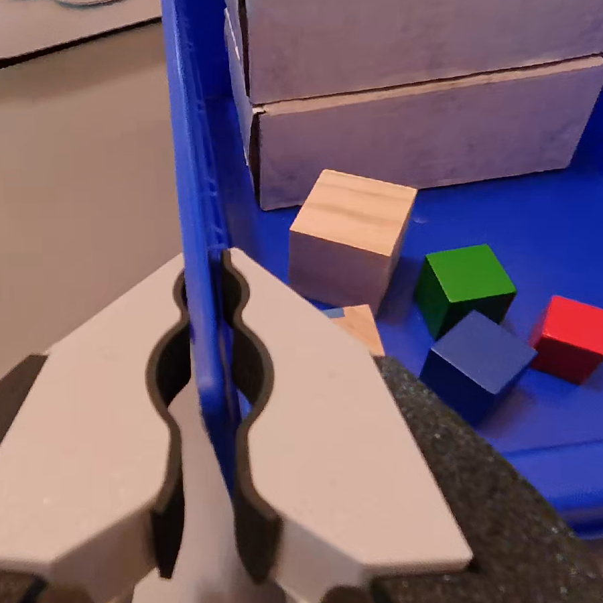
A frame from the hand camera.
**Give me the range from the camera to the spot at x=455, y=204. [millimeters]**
Approximately 276 mm.

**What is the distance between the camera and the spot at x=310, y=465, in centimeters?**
Approximately 7.7 cm.

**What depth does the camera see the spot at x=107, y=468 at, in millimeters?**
Approximately 71 mm.

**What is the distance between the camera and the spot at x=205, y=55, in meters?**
Approximately 0.305 m.

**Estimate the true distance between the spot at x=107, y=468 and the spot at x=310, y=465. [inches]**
Approximately 1.1 in.

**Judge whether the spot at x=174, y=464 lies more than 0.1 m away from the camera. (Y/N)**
N.

